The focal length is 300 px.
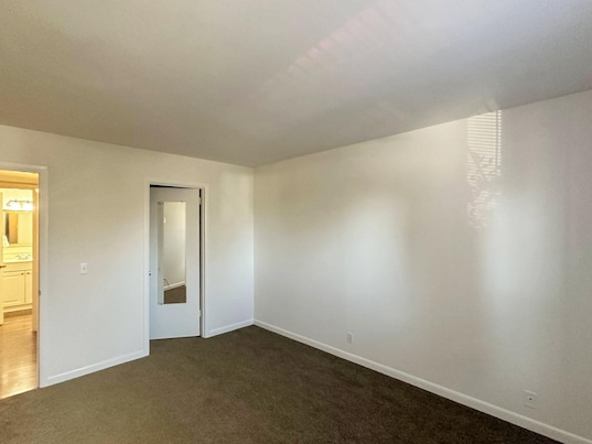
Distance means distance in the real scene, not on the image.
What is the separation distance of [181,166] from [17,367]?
3060 millimetres

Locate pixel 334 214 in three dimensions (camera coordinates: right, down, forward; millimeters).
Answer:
(494, -99, 3846)

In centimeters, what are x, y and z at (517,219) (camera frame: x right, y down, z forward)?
(183, -2, 248)

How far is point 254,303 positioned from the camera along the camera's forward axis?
16.4 feet

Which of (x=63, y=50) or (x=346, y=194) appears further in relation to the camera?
(x=346, y=194)

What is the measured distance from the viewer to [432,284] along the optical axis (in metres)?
2.97

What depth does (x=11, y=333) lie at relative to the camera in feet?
15.0

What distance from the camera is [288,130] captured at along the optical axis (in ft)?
10.1

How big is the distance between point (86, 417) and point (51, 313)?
1178 millimetres

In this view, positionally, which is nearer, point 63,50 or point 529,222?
point 63,50

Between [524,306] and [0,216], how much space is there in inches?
289

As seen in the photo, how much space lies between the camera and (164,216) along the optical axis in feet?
14.3

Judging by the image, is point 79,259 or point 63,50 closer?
point 63,50

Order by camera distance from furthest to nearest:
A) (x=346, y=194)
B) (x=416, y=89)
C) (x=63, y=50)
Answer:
1. (x=346, y=194)
2. (x=416, y=89)
3. (x=63, y=50)

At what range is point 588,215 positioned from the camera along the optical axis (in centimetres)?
219

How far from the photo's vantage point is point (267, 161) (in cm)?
453

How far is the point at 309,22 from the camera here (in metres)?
1.45

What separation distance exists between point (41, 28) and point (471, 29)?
7.03 ft

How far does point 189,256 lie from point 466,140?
3.75 metres

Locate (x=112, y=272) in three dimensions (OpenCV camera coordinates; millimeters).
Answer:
(-2187, 606, 3519)

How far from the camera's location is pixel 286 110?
2553 mm

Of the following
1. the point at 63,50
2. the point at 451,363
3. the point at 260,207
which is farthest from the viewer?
the point at 260,207

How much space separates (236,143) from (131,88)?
4.95 ft
